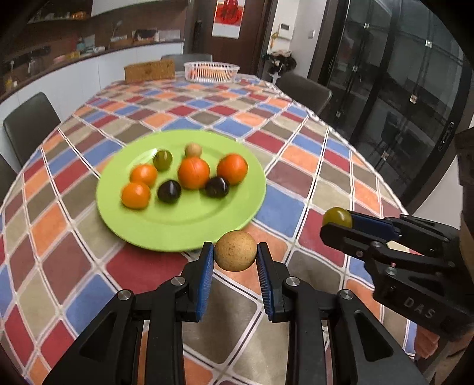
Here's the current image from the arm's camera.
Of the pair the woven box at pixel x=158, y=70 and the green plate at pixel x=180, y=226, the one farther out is the woven box.
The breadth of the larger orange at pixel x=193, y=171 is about 0.04 meters.
